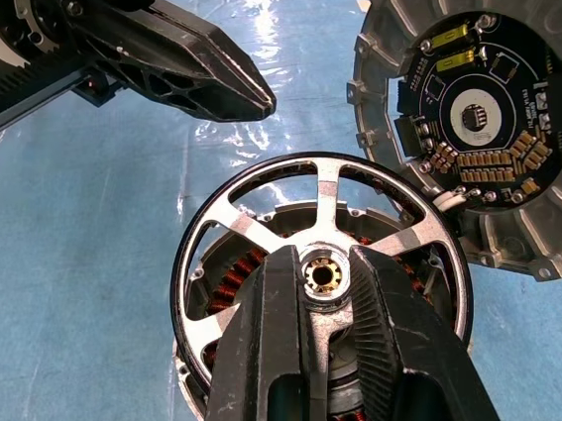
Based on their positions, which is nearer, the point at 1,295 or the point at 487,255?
the point at 487,255

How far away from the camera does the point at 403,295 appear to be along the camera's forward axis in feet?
0.242

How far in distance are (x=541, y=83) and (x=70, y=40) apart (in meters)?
0.145

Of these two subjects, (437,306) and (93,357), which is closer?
(437,306)

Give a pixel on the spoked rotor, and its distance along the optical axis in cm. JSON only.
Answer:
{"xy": [320, 196], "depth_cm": 11.0}

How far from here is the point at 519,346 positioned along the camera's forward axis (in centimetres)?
14.8

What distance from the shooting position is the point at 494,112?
0.349 ft

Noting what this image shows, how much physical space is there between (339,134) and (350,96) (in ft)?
0.286

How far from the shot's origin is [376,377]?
68 mm

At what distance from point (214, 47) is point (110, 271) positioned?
11.4cm

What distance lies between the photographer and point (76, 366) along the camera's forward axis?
15.3cm

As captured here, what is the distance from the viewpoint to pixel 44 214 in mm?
204

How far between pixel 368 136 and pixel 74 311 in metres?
0.143

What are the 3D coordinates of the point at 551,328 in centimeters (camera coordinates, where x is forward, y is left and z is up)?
(15.1, -10.6, -4.6)

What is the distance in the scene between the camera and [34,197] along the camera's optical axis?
21.2 centimetres

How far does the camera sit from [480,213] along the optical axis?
0.383ft

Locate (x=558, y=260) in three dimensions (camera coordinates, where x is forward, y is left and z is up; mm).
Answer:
(100, -72, -13)

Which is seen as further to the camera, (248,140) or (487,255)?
(248,140)
